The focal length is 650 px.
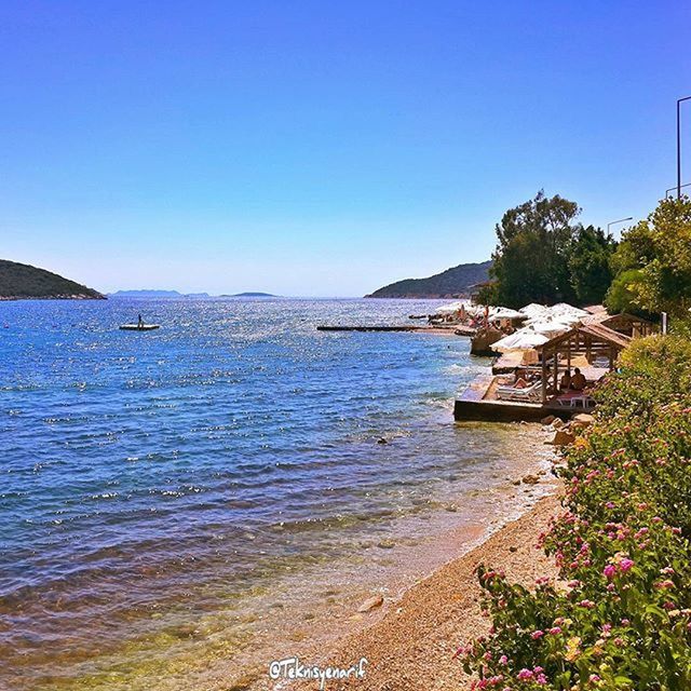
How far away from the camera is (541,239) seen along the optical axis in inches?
2820

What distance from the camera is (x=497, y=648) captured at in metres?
3.71

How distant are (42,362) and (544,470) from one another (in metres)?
41.2

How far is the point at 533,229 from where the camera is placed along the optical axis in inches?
2862

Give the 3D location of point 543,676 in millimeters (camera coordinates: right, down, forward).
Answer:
(977, 1632, 3217)

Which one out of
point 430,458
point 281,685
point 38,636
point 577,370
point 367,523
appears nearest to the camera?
point 281,685

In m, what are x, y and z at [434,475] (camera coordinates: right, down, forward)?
(2.10, 3.06, 15.34)

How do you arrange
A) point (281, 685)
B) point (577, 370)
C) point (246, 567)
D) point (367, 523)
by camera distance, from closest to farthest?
point (281, 685), point (246, 567), point (367, 523), point (577, 370)

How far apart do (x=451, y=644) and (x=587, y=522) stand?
2.37 metres

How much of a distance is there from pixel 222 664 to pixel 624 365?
44.1ft

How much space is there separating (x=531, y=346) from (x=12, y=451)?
18.0m

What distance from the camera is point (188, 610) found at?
29.3ft

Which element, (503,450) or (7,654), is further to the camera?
(503,450)

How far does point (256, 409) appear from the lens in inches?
996

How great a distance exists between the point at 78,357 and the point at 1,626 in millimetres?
43895

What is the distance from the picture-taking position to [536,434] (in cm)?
1922

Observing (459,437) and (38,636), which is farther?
(459,437)

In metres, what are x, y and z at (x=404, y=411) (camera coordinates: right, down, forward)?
(2.18, 2.46, 24.14)

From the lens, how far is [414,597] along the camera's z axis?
866 cm

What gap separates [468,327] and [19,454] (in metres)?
53.1

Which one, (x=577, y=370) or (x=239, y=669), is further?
(x=577, y=370)

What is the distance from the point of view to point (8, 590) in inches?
378

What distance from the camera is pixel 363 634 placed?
7656 millimetres
